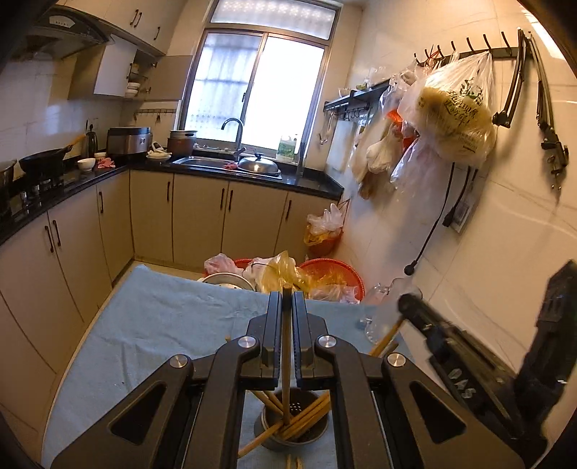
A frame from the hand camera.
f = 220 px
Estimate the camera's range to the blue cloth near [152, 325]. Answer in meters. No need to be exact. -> 0.36 meters
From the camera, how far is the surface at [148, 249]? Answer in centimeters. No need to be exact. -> 146 centimeters
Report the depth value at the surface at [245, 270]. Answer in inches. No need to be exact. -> 34 inches
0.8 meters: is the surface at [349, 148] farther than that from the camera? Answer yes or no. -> yes
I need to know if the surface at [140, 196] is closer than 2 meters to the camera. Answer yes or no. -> yes
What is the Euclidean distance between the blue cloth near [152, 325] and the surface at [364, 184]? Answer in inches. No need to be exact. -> 38 inches
